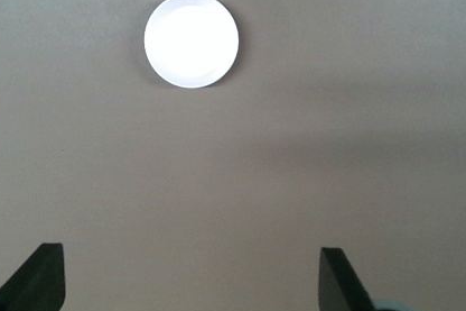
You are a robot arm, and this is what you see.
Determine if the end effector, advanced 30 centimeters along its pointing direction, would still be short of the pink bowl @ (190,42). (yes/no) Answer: yes
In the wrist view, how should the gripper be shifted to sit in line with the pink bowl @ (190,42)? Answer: left by 2.9 centimeters and up by 11.3 centimeters
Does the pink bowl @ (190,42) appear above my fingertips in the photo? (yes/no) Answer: yes
